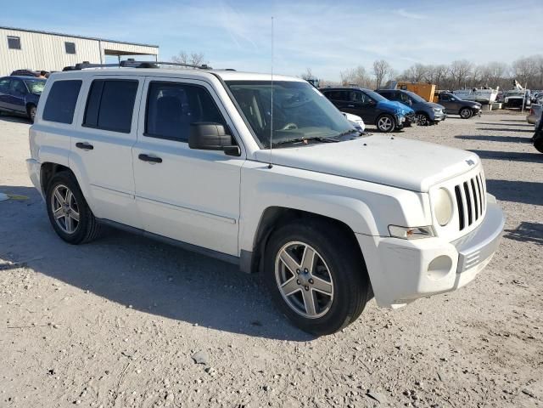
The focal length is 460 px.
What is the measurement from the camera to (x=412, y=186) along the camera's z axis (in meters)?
2.95

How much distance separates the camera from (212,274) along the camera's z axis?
4574 millimetres

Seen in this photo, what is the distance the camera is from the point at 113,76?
15.3 ft

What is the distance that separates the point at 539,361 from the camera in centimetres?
319

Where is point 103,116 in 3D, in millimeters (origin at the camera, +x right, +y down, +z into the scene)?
(-1713, -889, 4703)

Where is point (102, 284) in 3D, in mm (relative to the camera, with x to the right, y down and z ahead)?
(-1596, 756, 4340)

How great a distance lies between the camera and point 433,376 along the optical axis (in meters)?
3.05

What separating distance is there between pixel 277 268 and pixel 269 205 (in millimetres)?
535

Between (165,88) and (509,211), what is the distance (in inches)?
212

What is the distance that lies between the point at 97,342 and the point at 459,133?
63.2ft

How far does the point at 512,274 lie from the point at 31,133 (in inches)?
219

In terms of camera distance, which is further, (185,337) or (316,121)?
(316,121)

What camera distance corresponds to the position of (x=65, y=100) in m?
5.16

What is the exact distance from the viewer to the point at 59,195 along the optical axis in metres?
5.30

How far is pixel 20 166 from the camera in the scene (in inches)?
381

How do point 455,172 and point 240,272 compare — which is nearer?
point 455,172

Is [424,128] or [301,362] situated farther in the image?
[424,128]

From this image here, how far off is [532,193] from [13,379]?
27.1ft

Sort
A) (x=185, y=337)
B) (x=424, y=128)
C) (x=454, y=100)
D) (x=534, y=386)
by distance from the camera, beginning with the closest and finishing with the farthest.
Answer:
1. (x=534, y=386)
2. (x=185, y=337)
3. (x=424, y=128)
4. (x=454, y=100)

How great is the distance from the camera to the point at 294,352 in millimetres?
3316

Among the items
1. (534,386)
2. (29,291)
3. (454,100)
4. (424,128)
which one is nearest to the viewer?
(534,386)

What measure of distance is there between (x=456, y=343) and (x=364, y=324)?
691 mm

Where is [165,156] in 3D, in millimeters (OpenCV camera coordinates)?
(-937, -415, 4051)
